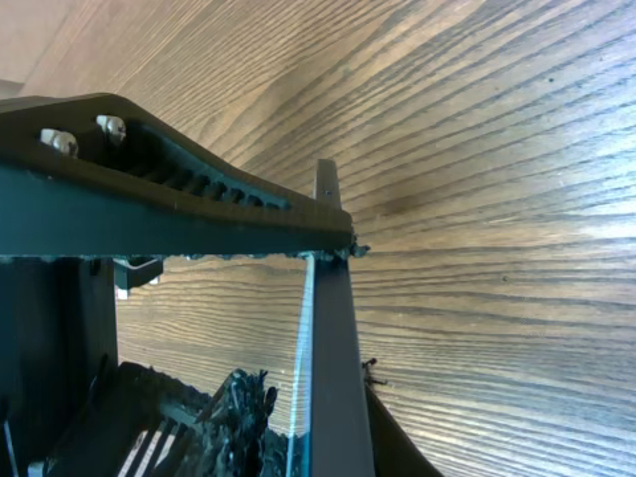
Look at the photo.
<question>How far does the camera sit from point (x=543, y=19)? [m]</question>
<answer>0.183 m or so.</answer>
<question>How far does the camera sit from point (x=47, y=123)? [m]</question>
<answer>0.083 m or so.</answer>
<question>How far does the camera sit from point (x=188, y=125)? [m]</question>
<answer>0.381 m or so.</answer>
